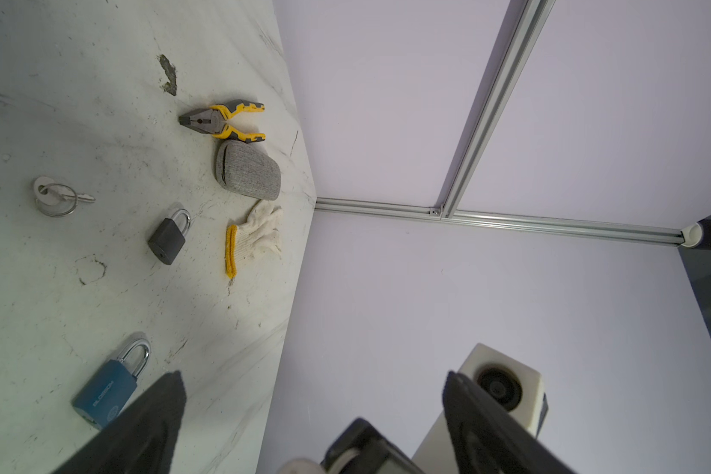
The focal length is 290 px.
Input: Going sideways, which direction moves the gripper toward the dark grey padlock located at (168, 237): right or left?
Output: Left
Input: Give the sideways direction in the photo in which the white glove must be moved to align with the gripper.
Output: Right
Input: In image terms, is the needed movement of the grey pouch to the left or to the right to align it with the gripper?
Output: Right
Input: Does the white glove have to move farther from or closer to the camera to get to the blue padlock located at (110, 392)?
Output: Closer
